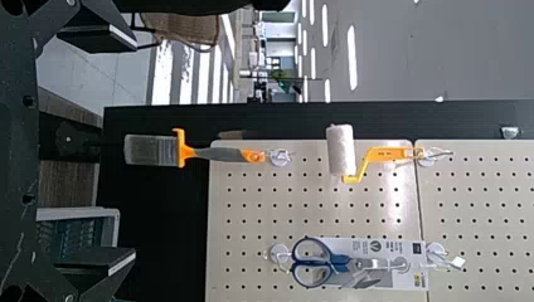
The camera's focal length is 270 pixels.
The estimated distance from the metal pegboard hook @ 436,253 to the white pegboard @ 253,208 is 343 millimetres.
